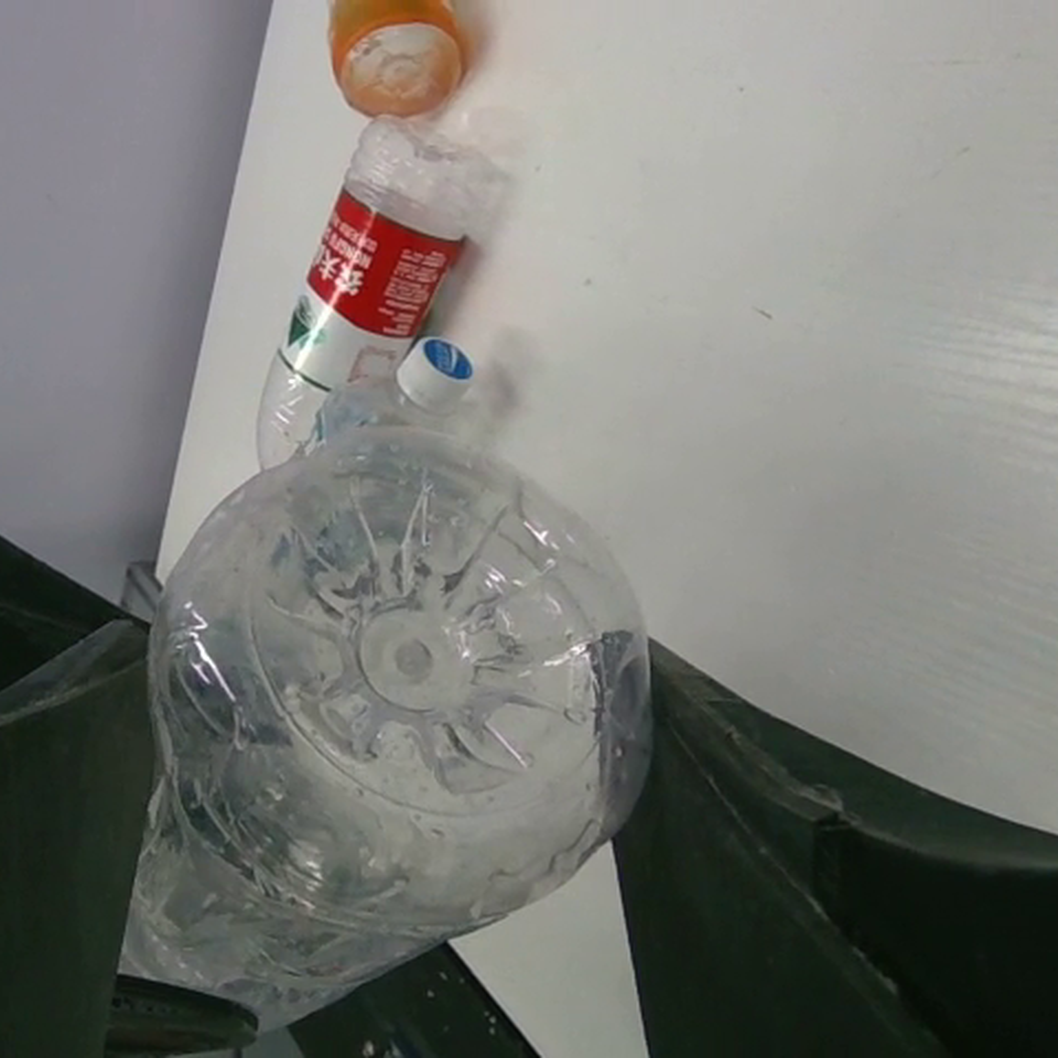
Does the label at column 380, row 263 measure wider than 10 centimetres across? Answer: no
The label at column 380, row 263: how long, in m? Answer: 0.084 metres
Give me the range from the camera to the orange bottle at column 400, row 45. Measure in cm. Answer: 45.2 centimetres
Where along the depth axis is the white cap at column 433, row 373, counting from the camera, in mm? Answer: 411 millimetres
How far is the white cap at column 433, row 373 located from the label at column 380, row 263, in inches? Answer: 2.8 inches
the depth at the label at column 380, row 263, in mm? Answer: 445 millimetres
